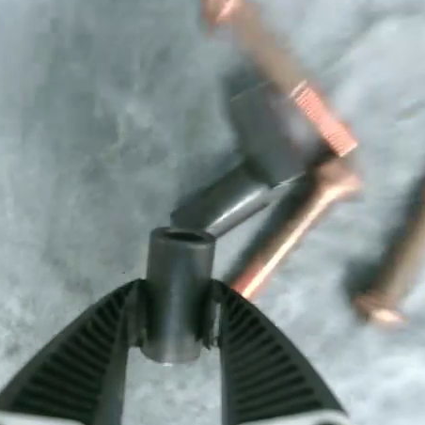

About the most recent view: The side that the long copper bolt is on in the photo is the right.
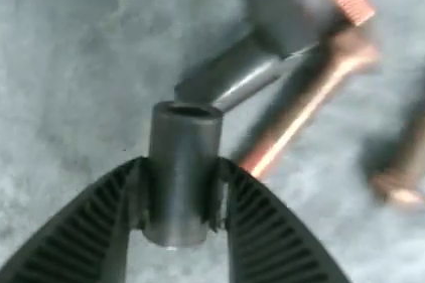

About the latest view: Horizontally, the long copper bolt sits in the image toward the right.
